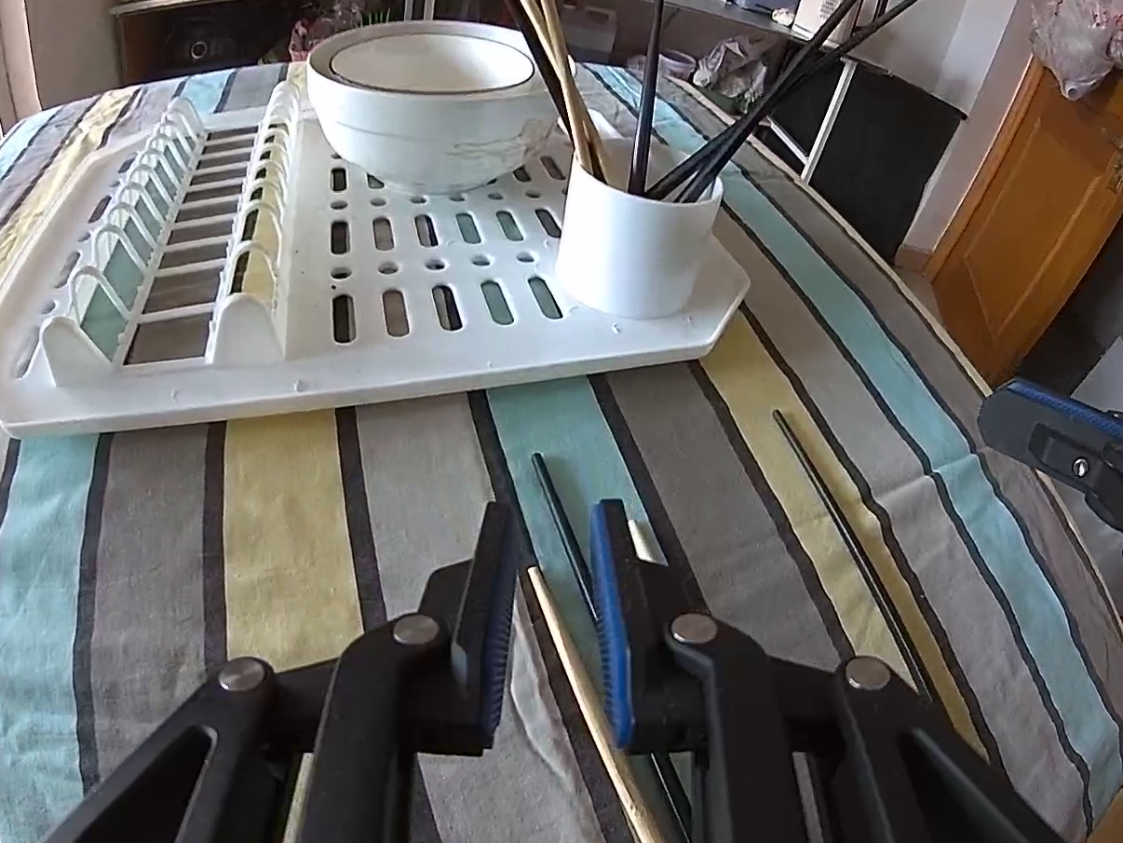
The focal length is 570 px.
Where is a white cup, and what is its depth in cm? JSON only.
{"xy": [629, 252], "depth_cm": 23.4}
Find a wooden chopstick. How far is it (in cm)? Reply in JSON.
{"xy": [639, 804], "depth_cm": 12.7}
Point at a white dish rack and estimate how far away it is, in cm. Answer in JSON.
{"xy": [214, 270], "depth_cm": 24.0}
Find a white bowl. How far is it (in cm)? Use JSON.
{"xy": [431, 105], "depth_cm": 24.1}
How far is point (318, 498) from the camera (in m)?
0.182
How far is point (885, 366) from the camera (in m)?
0.291
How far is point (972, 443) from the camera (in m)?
0.259
